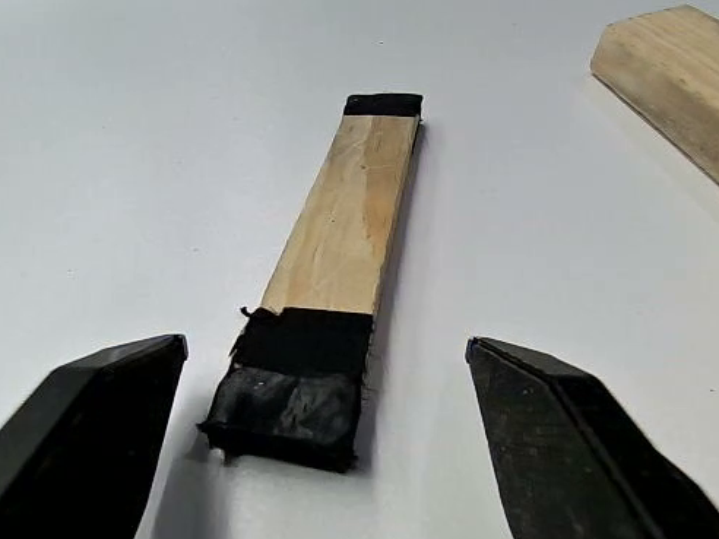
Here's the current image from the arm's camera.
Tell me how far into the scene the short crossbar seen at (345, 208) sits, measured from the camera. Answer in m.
0.13 m.
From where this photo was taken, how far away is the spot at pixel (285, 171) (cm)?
16 cm.
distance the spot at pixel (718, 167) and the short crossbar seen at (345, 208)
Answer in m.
0.11 m.
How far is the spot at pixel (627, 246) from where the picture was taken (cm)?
13 cm.
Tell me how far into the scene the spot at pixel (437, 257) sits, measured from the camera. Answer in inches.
5 in.
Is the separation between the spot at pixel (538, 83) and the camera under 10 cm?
Nope.
